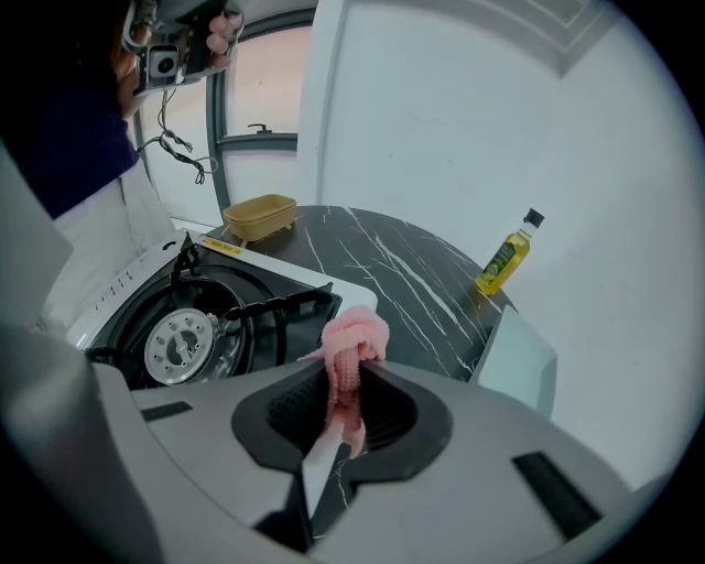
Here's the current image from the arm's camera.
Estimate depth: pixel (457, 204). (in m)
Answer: The camera is 0.646 m from pixel (457, 204).
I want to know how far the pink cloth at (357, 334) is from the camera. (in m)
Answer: Estimated at 0.096 m.
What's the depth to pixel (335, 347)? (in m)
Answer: I'd estimate 0.094 m.
